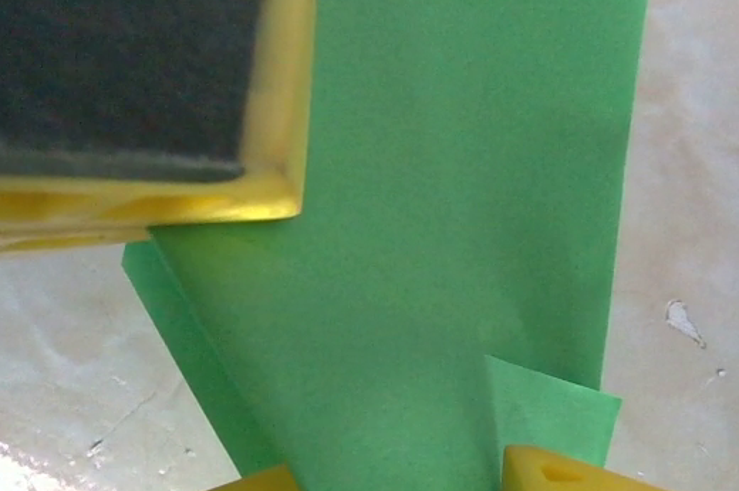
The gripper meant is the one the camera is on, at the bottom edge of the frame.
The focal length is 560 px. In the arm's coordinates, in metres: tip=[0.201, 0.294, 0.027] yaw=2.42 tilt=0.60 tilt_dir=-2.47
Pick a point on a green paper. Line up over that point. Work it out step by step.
Green paper: pixel (449, 246)
Going straight down, the gripper lands at: (436, 473)
Error right in the image ≈ 0.005 m
Error up in the image ≈ 0.040 m
Image right, in the arm's axes = (cos(yaw), sin(yaw)) = (cos(2.42), sin(2.42)) = (-0.751, 0.661)
Image up, in the arm's axes = (-sin(yaw), cos(yaw)) = (-0.661, -0.751)
Move = error right × image right + error up × image up = 0.005 × (-0.751, 0.661) + 0.040 × (-0.661, -0.751) = (-0.030, -0.027) m
Target = tip + move = (0.201, 0.294) + (-0.030, -0.027) = (0.171, 0.267) m
Distance to move = √((-0.030)² + (-0.027)²) = 0.040 m
Lined up already (within 0.02 m)? 0.040 ≥ 0.02, so no
